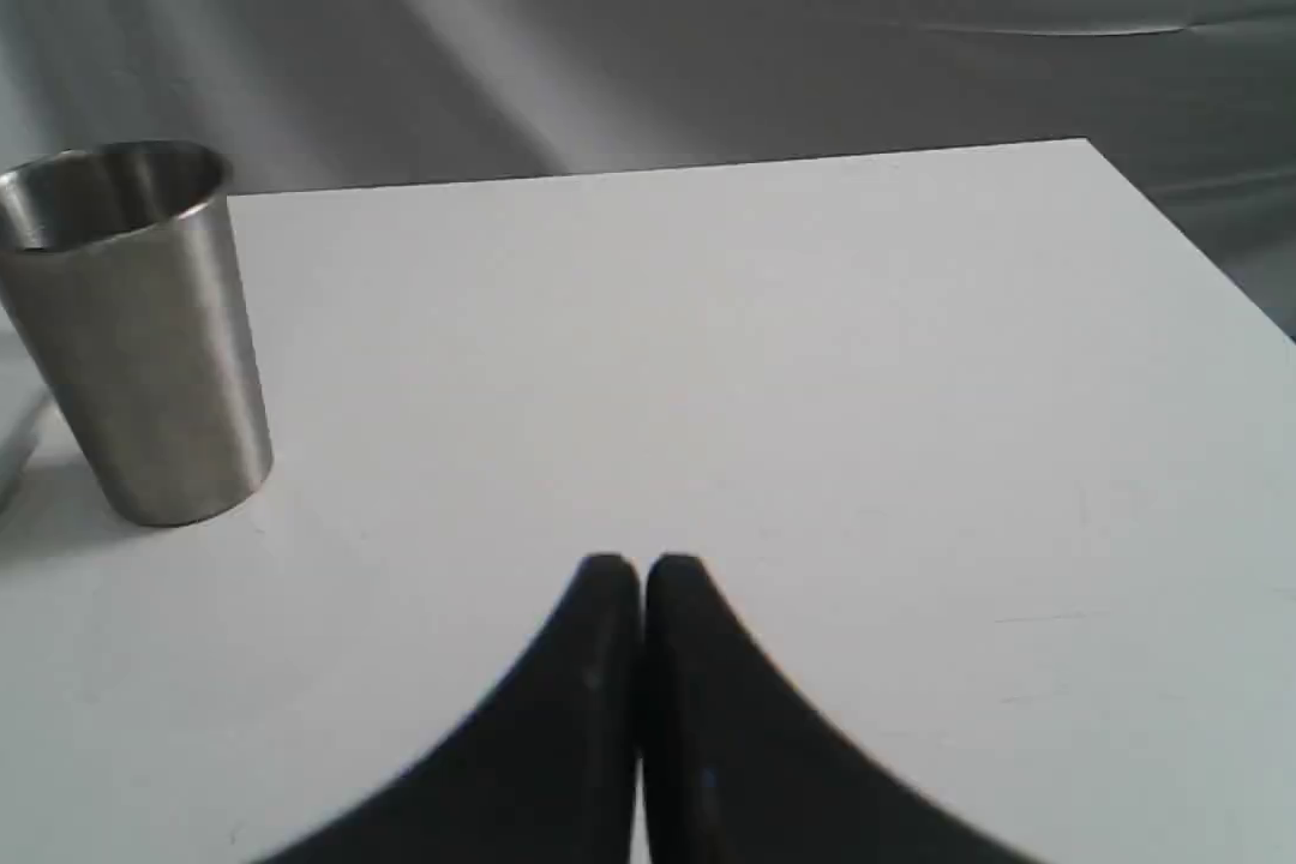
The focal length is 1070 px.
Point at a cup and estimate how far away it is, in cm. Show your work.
Location: (61, 208)
Edges: (80, 150), (136, 522)
Span in the image = √((136 − 80)² + (522 − 150)²) = 376 px
True span ≈ 13.8 cm
Distance = focal length × true span ÷ span in the image = 1070 × 13.8 ÷ 376 = 39.3 cm
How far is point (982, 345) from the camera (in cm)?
52.0
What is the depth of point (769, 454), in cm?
44.5
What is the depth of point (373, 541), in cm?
39.9
